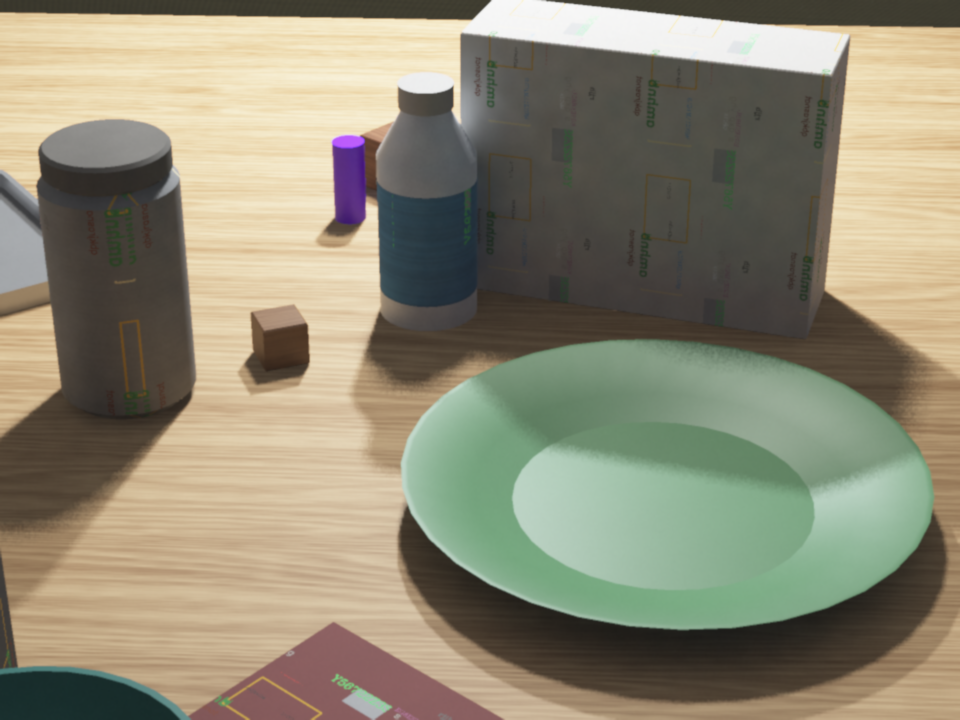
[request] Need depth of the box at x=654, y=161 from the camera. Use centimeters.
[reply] Its depth is about 102 cm.
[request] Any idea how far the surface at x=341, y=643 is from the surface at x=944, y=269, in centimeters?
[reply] Best guess: 51 cm.
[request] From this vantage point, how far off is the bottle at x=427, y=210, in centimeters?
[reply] About 102 cm from the camera.
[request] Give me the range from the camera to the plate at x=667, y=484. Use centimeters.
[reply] Roughly 91 cm from the viewpoint.
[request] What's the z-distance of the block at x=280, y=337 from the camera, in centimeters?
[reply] About 101 cm from the camera.
